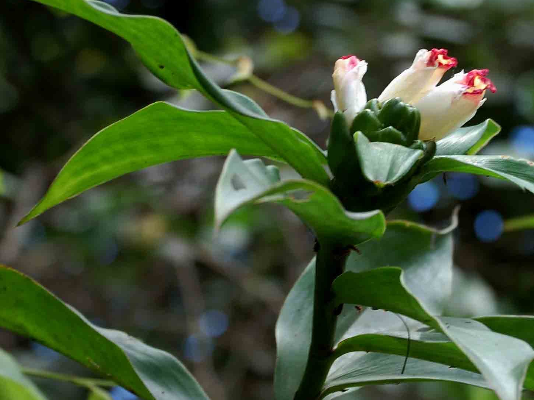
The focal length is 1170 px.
* **the green bract cone grasp width (metres):** 0.05
* **depth at the sunlit leaf at (148, 147) (metres):** 0.53
* **distance from the green bract cone at (377, 155) to the sunlit leaf at (148, 147) (metres):** 0.11
